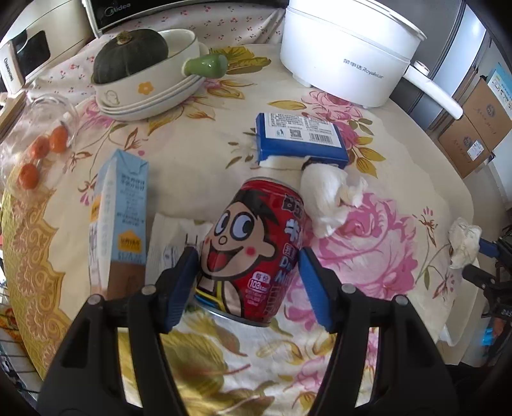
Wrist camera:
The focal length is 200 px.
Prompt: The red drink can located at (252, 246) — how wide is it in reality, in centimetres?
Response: 5.5 cm

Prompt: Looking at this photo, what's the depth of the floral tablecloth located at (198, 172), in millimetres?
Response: 184 mm

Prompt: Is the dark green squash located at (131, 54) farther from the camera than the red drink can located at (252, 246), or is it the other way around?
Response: the dark green squash

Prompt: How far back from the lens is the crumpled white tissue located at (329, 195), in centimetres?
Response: 14.3 cm

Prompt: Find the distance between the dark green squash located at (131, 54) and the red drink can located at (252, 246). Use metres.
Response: 0.229 m

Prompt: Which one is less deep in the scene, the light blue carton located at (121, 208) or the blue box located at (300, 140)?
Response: the light blue carton

